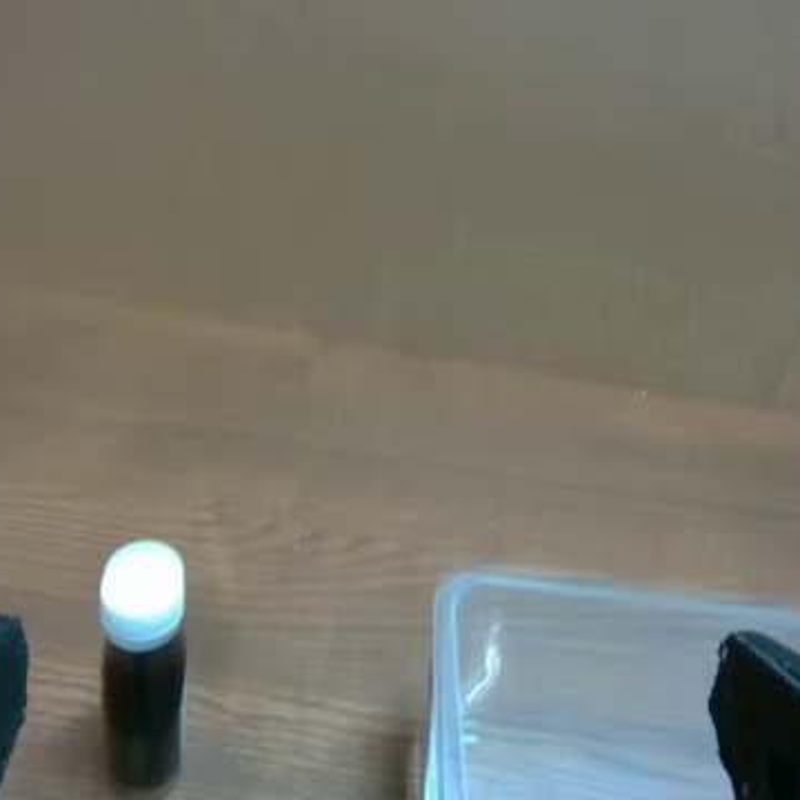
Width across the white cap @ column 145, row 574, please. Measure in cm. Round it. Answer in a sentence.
The width of the white cap @ column 145, row 574 is 3 cm.
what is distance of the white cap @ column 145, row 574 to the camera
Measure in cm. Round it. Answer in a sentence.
In camera coordinates, the white cap @ column 145, row 574 has a depth of 27 cm.
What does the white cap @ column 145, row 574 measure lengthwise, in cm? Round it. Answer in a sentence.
From one end to the other, the white cap @ column 145, row 574 is roughly 4 cm.
